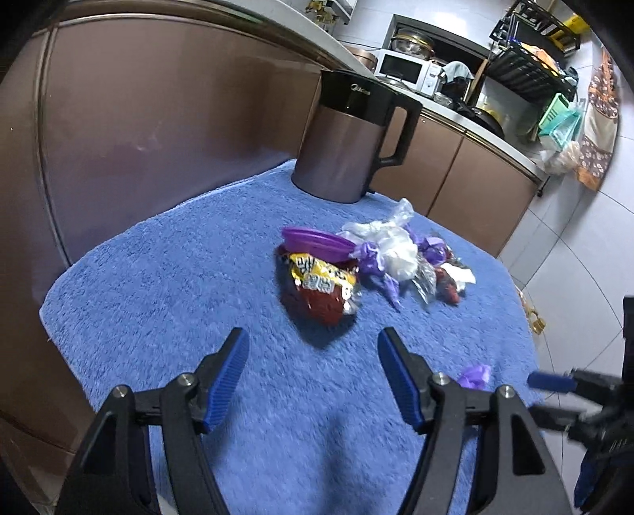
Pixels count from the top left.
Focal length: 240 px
Query: Where along the depth axis is the spot at pixel 150,203, counting from the camera (cm)?
Result: 26.3
Query: Is it the case that the spot at pixel 357,117 lies farther from the camera than the spot at pixel 105,256? (yes/no)
Result: Yes
Query: How far does the camera sit from the spot at pixel 245,413 (cm)?
Result: 14.0
Query: Give me the range from the camera to the spot at pixel 219,134. Give it in cm.
Result: 31.4
Query: What's the length of the vector from the spot at pixel 219,134 to the spot at pixel 105,256 (cm)?
Result: 24.1
